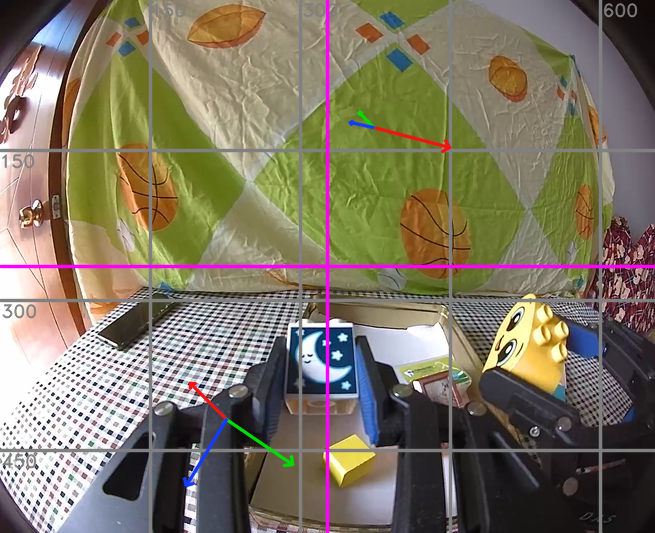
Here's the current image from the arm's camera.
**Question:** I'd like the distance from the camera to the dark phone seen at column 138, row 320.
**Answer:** 12.4 inches.

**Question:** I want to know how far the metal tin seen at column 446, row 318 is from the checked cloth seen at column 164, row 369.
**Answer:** 14.5 inches.

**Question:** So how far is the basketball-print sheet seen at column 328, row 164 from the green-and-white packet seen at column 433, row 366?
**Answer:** 12.1 inches.

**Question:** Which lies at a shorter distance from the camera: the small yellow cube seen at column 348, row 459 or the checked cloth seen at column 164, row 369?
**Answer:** The small yellow cube.

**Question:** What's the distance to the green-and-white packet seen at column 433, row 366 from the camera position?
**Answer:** 9.2 inches.

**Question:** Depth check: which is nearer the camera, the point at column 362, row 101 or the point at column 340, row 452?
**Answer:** The point at column 340, row 452.

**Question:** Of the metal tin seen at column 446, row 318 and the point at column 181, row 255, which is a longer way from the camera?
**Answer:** The point at column 181, row 255.

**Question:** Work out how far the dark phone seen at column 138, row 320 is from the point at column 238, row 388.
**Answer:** 13.8 inches.

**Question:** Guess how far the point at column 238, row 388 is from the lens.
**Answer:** 3.1 inches.

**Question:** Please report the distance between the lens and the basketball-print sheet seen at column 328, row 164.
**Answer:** 13.6 inches.

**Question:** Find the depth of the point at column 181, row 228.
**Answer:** 14.8 inches.

